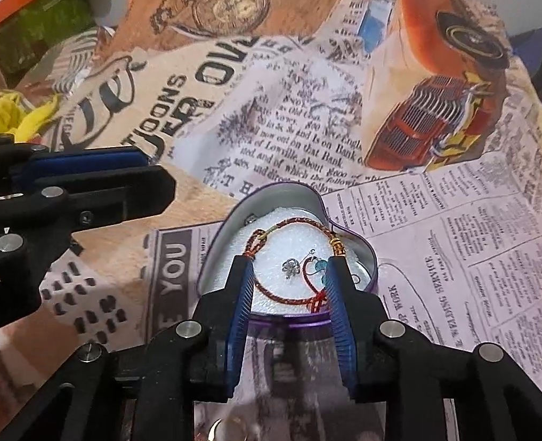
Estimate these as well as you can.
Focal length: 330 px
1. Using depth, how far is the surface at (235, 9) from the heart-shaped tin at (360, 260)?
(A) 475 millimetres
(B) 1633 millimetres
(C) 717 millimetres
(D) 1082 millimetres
A
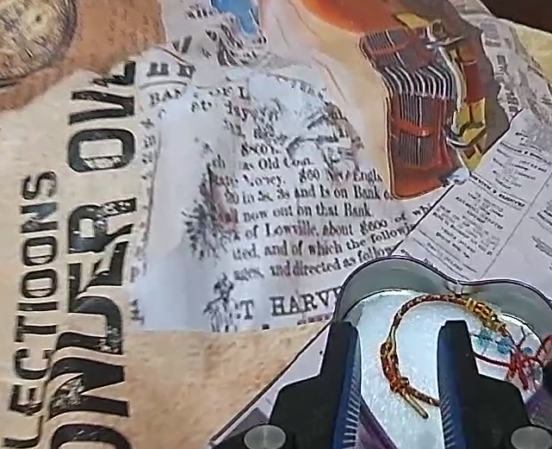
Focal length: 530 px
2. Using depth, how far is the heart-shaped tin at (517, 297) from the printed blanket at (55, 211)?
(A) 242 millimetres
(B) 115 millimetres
A
